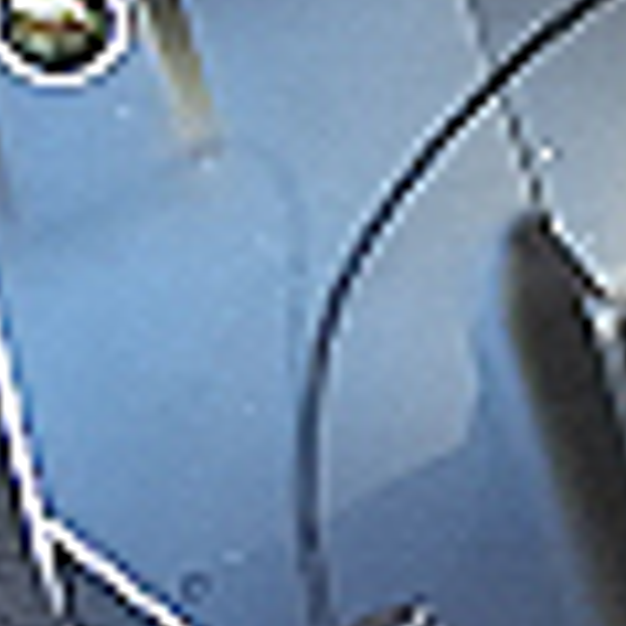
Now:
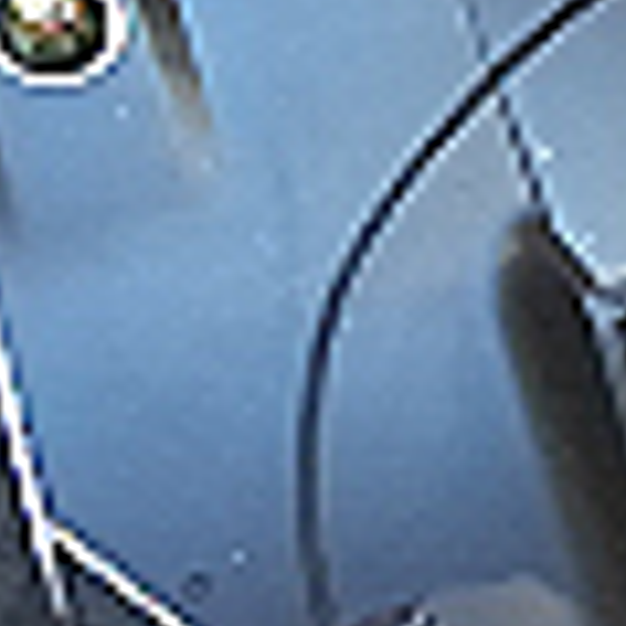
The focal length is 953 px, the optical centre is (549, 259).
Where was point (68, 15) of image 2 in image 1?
moved
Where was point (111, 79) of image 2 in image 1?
moved
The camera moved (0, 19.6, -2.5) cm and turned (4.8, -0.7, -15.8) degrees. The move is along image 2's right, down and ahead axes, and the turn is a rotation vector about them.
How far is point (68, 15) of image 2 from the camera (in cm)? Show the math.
In image 1: it moved, so can't triangulate
Depth ≈ 37.6 cm
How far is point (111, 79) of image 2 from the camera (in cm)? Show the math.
In image 1: it moved, so can't triangulate
Depth ≈ 37.6 cm
